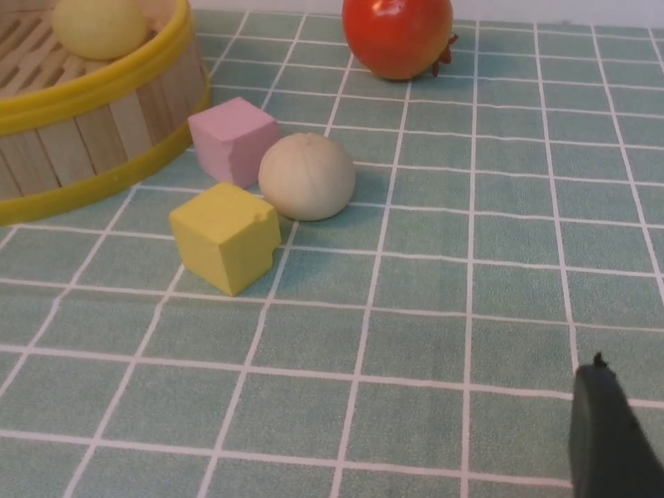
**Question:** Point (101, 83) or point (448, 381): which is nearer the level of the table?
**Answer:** point (448, 381)

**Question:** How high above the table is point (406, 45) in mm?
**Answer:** 38mm

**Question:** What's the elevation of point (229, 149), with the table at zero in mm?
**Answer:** 29mm

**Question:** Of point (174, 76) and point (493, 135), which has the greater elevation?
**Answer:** point (174, 76)

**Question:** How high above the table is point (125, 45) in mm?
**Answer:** 37mm

